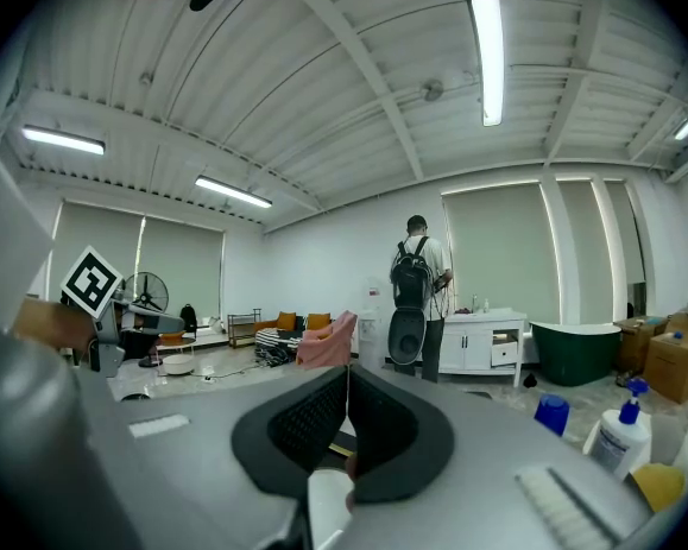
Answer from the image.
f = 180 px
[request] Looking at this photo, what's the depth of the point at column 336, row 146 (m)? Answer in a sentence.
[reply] Looking through the camera, the point at column 336, row 146 is about 1.99 m away.
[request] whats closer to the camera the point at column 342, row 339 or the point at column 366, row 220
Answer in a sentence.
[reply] Comparing the point at column 342, row 339 with the point at column 366, row 220, the nearer to the camera is the point at column 342, row 339.
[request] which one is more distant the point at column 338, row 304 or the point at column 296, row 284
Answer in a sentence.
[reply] Of the point at column 338, row 304 and the point at column 296, row 284, the camera is farther from the point at column 296, row 284.
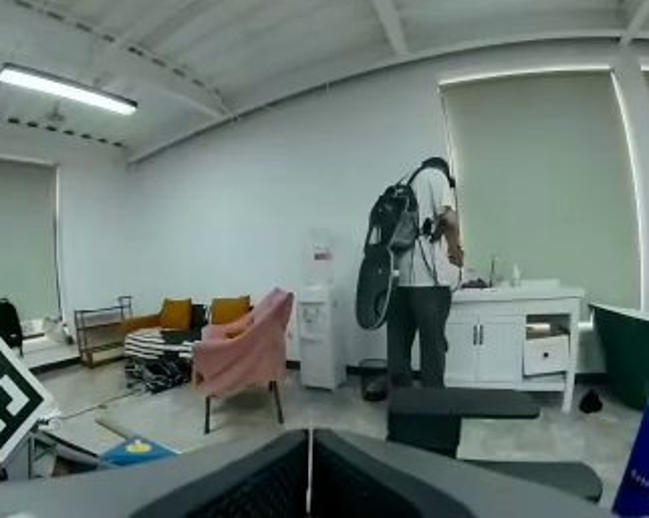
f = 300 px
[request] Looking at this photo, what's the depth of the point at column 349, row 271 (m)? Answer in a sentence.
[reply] Looking through the camera, the point at column 349, row 271 is about 2.72 m away.
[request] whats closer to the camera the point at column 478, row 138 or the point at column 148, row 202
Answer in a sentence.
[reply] Comparing the point at column 478, row 138 with the point at column 148, row 202, the nearer to the camera is the point at column 478, row 138.
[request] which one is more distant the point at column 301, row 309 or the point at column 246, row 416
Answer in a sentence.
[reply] Of the point at column 301, row 309 and the point at column 246, row 416, the camera is farther from the point at column 301, row 309.
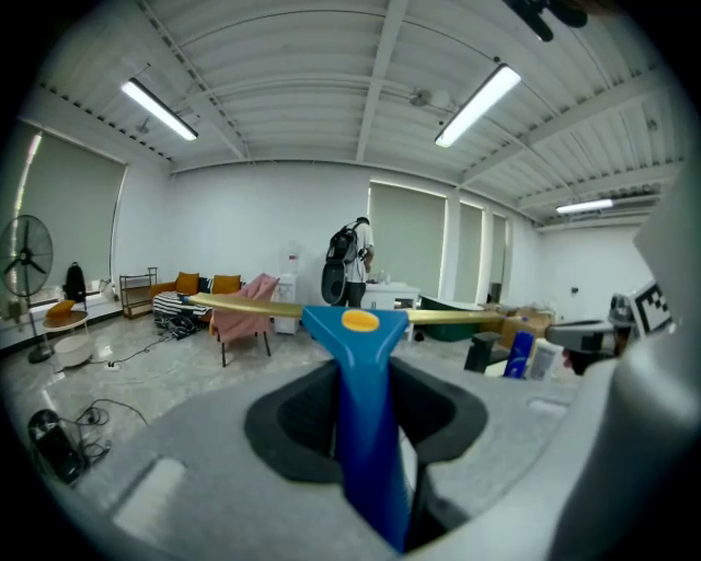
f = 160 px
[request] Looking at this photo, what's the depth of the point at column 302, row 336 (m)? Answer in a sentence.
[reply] Looking through the camera, the point at column 302, row 336 is about 2.21 m away.
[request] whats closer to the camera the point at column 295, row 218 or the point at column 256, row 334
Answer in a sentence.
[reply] Comparing the point at column 295, row 218 with the point at column 256, row 334, the nearer to the camera is the point at column 256, row 334.
